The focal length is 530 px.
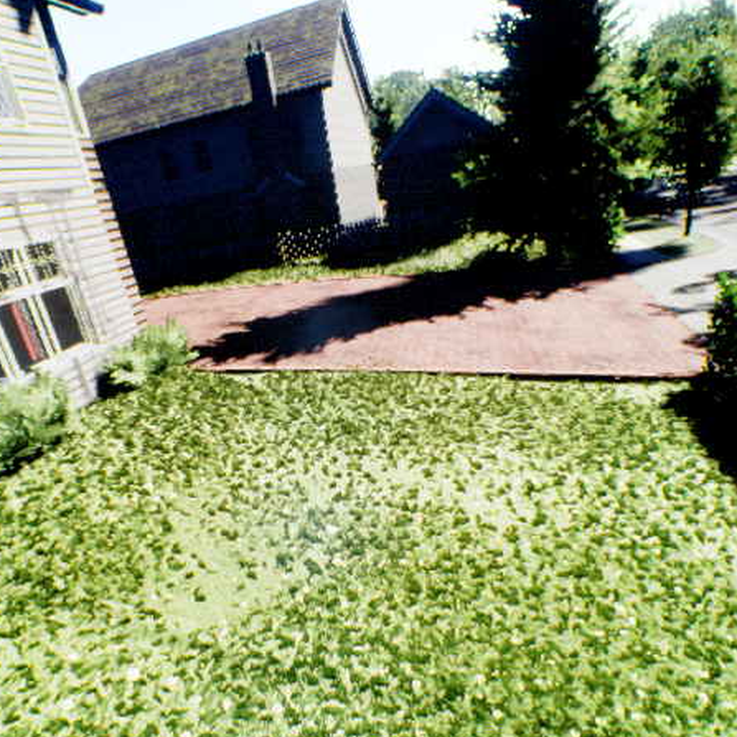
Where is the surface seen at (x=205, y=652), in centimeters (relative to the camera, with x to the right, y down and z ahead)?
(-138, 239, 413)

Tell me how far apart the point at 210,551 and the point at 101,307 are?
6219 millimetres

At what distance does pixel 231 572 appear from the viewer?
5.03 m

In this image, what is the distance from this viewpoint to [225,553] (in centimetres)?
527

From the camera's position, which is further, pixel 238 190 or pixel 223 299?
pixel 238 190

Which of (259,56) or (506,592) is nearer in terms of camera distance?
(506,592)

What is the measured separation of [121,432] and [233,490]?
78.2 inches

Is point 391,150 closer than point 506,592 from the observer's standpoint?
No

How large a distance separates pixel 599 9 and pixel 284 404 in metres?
15.6

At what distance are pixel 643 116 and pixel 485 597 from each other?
1803cm

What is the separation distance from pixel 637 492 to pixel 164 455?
19.4ft

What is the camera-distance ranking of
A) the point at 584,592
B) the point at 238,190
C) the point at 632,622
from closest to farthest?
the point at 632,622, the point at 584,592, the point at 238,190

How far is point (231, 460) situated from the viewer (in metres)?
7.12

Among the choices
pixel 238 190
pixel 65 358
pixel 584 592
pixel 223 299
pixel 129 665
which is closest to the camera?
pixel 129 665

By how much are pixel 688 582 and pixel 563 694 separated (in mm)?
1958

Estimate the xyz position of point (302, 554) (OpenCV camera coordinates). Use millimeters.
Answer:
(-707, 1974, 5364)

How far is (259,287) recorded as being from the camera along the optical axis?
2061cm

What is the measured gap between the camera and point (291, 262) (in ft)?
81.7

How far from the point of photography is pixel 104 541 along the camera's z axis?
5.15 meters

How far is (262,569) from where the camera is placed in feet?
16.8

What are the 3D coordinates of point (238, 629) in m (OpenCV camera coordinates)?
(-1.16, 2.31, 4.39)

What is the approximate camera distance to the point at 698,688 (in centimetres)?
395

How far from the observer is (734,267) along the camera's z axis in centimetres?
1652
